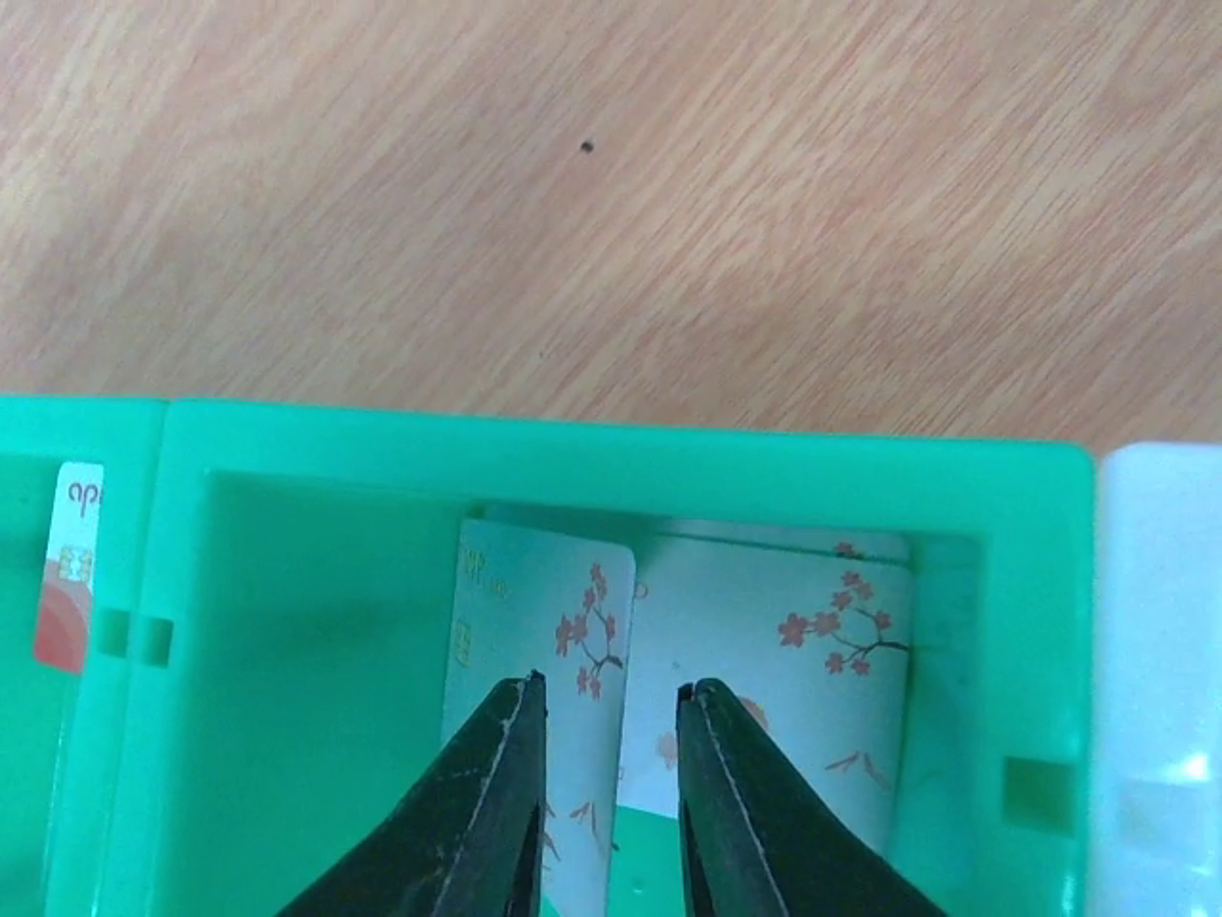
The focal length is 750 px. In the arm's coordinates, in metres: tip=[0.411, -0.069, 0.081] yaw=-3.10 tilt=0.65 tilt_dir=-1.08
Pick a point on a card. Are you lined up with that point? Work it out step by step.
Card: at (541, 597)
Spot straight below the gripper: (698, 661)
Gap right in the picture: about -0.025 m
Gap up in the picture: about 0.013 m
Picture right, in the arm's axes = (cos(yaw), sin(yaw)) = (cos(-3.10), sin(-3.10)) = (-0.999, -0.042)
Picture up, in the arm's axes = (-sin(yaw), cos(yaw)) = (0.042, -0.999)
Move = gap right * picture right + gap up * picture up = -0.025 * (-0.999, -0.042) + 0.013 * (0.042, -0.999) = (0.026, -0.012) m
Goal = tip + move = (0.411, -0.069) + (0.026, -0.012) = (0.437, -0.081) m
Distance to move = sqrt(0.026^2 + (-0.012)^2) = 0.029 m
Lined up (within 0.02 m)? 0.029 >= 0.02, so no
